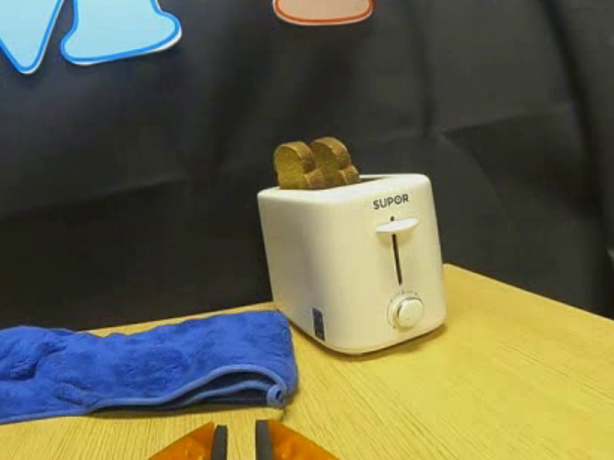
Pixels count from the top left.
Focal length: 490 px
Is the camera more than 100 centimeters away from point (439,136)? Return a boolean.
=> False
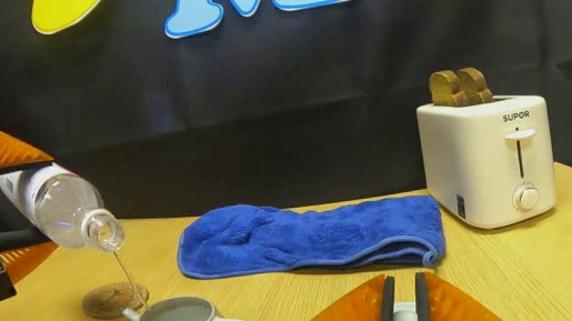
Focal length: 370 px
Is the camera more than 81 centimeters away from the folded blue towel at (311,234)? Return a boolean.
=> False
